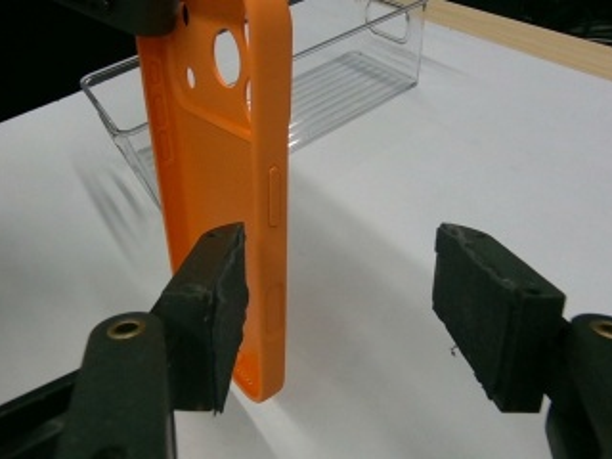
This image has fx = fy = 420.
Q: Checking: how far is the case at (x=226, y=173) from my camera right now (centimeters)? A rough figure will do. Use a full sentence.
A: In this image, the depth of the case at (x=226, y=173) is roughly 14 centimeters.
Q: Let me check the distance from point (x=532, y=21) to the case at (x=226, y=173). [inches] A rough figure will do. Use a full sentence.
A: In the real scene, point (x=532, y=21) and the case at (x=226, y=173) are separated by 71 inches, point to point.
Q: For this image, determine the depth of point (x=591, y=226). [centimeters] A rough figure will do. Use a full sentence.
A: From where the picture was taken, point (x=591, y=226) is about 25 centimeters away.
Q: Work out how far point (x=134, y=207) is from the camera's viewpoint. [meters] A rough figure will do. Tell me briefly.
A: Looking through the camera, point (x=134, y=207) is about 0.31 meters away.
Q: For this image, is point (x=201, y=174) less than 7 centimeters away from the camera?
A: No
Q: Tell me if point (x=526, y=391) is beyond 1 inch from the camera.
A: Yes
